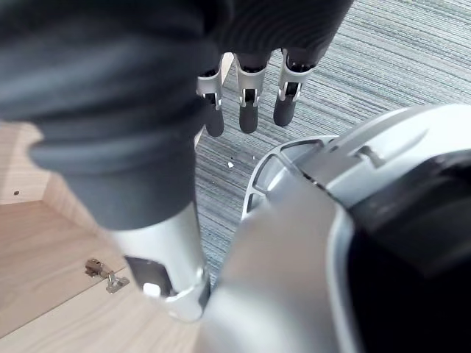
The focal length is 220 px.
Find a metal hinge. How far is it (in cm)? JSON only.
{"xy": [96, 268], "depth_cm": 50.6}
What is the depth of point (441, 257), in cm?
6.3
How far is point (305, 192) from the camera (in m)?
0.079
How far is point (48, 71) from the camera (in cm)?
3.6
